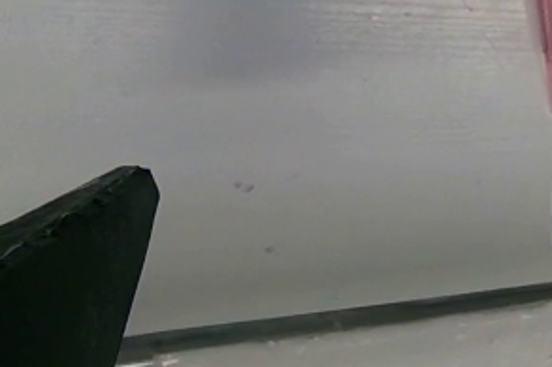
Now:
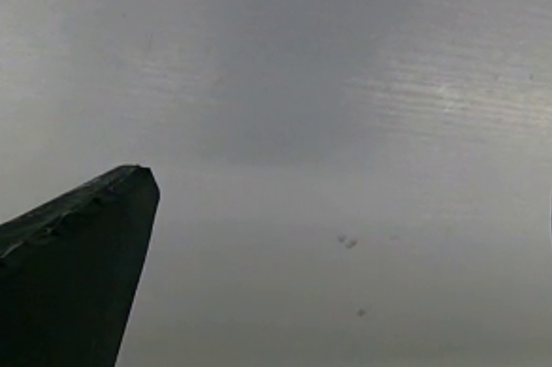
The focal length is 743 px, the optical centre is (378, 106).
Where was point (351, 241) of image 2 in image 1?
[248, 186]
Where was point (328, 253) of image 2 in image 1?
[227, 199]
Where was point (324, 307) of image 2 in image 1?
[232, 249]
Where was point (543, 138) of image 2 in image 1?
[425, 71]
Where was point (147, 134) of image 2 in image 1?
[24, 107]
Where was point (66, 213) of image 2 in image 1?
on the gripper
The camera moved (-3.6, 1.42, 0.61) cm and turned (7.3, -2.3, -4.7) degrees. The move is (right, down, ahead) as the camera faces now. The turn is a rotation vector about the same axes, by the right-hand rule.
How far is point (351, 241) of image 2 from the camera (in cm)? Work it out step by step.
Match in image 1: (248, 186)
Lens distortion: small
With the camera's turn undone = (248, 186) rotated by (-7.3, 2.3, 4.7) degrees = (266, 273)
Shift in x = 266 - 351 = -85 px
Pixels from centre = 266 - 378 = -112 px
Depth = (focal length * move right - pixels from centre * move ahead) / shift = (743 * (-3.6) - (-112) * 0.61) / (-85) = (-2674.8 - (-68.32)) / (-85) = -2606.48 / (-85) = 30.7 cm
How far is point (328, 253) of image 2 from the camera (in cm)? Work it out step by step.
Match in image 1: (227, 199)
Lens distortion: small
With the camera's turn undone = (227, 199) rotated by (-7.3, 2.3, 4.7) degrees = (244, 284)
Shift in x = 244 - 328 = -84 px
Pixels from centre = 244 - 378 = -134 px
Depth = (focal length * move right - pixels from centre * move ahead) / shift = (743 * (-3.6) - (-134) * 0.61) / (-84) = (-2674.8 - (-81.74)) / (-84) = -2593.06 / (-84) = 30.9 cm
